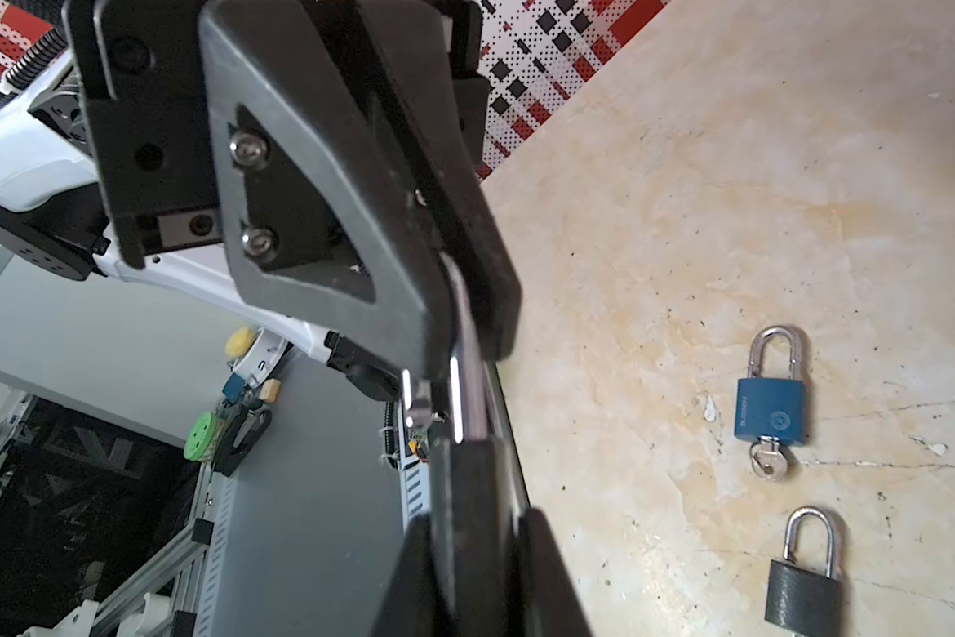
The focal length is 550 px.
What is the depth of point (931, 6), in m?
0.401
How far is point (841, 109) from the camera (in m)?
0.412
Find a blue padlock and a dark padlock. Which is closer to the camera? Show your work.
Blue padlock: pixel (768, 420), depth ~ 32.7 cm
Dark padlock: pixel (801, 594), depth ~ 27.8 cm
Comparison: 27.8 < 32.7
Answer: dark padlock
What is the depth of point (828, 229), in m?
0.374
